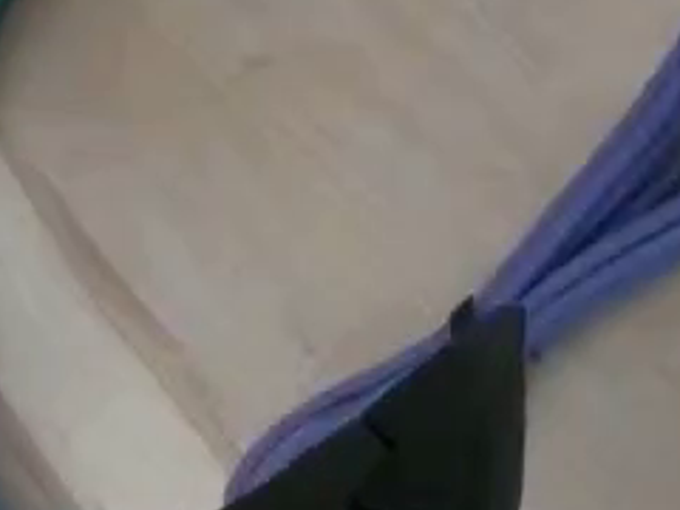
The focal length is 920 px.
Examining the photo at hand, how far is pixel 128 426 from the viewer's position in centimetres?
21.0

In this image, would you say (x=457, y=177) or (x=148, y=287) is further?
(x=148, y=287)

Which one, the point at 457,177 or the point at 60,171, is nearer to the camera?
the point at 457,177

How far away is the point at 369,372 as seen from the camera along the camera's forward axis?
0.533ft

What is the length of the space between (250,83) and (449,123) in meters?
0.045

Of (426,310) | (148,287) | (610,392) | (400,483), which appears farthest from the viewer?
(148,287)

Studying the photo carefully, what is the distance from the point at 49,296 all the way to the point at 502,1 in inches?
5.01

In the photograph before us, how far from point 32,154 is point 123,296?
0.041m

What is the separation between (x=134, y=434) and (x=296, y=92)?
8.3 centimetres

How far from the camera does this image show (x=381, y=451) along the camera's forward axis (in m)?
0.070

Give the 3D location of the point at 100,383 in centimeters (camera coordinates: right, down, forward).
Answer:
(-4.9, 2.7, 21.5)

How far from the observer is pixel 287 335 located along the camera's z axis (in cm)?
18.0

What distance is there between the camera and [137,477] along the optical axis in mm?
210

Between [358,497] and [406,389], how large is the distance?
18 mm

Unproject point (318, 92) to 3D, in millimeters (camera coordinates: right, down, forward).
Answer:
(-3, -30, 170)

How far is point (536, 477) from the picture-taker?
15.0cm

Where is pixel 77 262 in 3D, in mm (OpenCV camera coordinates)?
(-55, 1, 216)

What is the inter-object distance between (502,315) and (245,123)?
9.5cm

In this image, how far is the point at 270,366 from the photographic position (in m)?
0.184

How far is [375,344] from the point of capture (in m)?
0.168

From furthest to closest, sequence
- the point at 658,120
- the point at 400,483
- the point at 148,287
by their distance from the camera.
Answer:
the point at 148,287
the point at 658,120
the point at 400,483

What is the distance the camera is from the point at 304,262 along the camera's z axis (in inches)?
6.94
